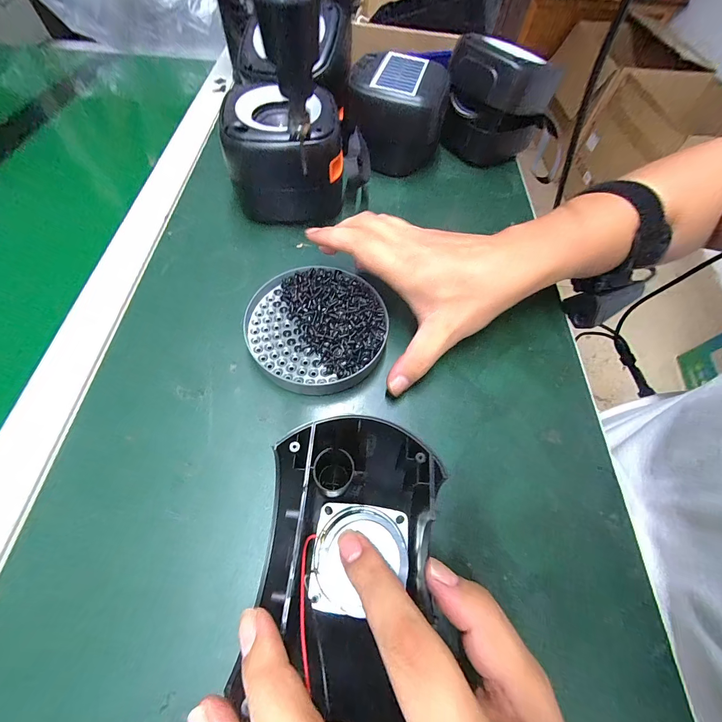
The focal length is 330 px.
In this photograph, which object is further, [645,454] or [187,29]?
[187,29]

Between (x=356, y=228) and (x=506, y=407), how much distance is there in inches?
7.20

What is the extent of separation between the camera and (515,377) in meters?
0.277

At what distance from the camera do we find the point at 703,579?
19.1cm

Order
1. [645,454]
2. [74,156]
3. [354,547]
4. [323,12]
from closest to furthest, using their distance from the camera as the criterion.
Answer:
[354,547] → [645,454] → [323,12] → [74,156]

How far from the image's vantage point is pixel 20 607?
0.606ft

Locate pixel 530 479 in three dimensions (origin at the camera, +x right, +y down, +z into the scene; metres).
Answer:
(0.120, 0.084, 0.231)

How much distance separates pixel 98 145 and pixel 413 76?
763mm

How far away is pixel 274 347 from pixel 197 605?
0.171 meters

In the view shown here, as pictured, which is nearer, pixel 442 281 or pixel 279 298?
pixel 442 281

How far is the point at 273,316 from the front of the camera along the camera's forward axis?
273 millimetres

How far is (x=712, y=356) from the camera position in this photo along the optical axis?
1.034 meters

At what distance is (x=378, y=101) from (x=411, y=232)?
17.3 cm

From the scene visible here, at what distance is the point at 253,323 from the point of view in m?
0.269

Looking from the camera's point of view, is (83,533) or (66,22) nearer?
(83,533)

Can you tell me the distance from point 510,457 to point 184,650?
0.764 ft

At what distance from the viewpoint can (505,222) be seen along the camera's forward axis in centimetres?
40.7

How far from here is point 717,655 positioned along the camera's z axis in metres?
0.177

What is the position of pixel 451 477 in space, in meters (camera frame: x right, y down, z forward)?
(0.064, 0.083, 0.230)

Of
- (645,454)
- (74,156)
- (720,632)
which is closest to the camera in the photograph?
(720,632)

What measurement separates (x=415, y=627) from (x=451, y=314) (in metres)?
0.185

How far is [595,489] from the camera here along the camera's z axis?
0.234m

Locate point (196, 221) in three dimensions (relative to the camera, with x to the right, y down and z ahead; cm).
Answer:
(-16.4, -13.9, 32.5)
